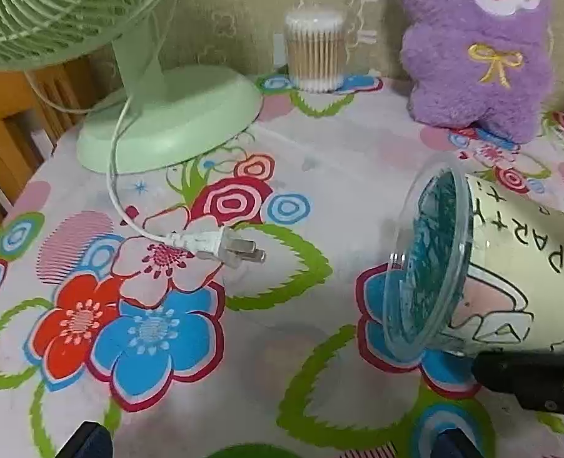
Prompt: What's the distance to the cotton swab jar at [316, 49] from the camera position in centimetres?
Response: about 32.3 cm

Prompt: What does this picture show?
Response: A table with a flowered cloth holds a pale green fan, a tub of cotton swabs, a purple plush toy and a printed cup-like container near a dark gripper.

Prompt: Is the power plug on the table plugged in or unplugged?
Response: Unplugged.

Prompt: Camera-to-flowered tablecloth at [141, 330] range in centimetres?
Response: about 18.6 cm

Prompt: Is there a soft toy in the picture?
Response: Yes, there is.

